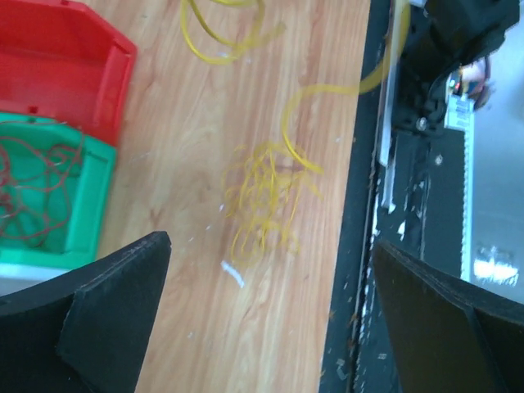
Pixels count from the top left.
Determine if the end effector, advanced 7.9 in along its pointing direction, would still be short of the red bin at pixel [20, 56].
=> yes
The red bin, left or right of the fingertips, and how much?
=> left: 11.0 in
